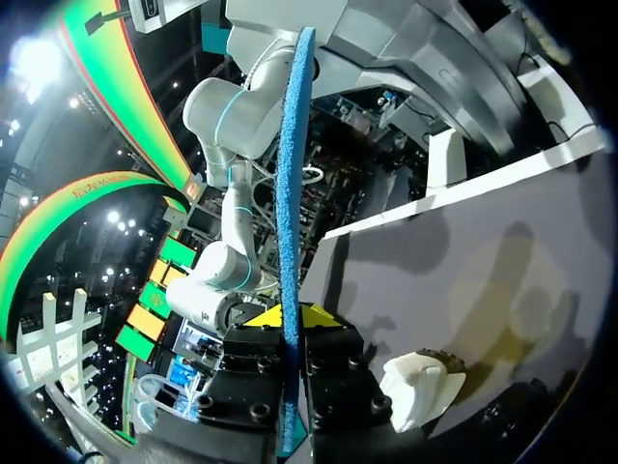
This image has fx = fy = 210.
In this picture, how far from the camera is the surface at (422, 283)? approximately 13.0 in
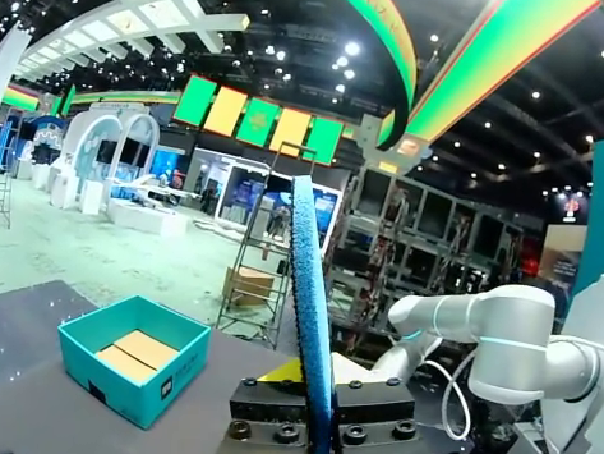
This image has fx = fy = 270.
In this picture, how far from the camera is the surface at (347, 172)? approximately 268.7 in
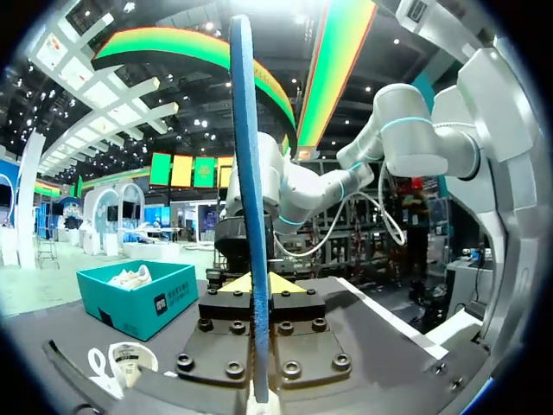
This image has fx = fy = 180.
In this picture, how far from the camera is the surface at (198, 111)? approximately 216.0 in
